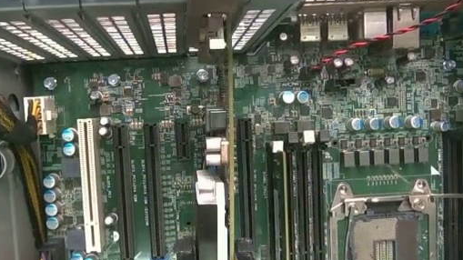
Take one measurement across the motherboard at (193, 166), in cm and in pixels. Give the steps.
Physical size ≈ 28.0 cm
Edge pixels: (42, 163), (448, 173)
Apparent size = √((448 − 42)² + (173 − 163)²) = 406 px
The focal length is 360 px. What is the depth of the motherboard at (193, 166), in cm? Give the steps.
Distance from the camera = focal length × physical size / apparent size = 360 × 28.0 / 406 = 24.8 cm
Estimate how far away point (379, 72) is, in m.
0.243
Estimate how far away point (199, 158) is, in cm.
24.3
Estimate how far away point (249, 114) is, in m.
0.244
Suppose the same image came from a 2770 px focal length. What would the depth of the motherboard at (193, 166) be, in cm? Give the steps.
Distance from the camera = focal length × physical size / apparent size = 2770 × 28.0 / 406 = 191.0 cm
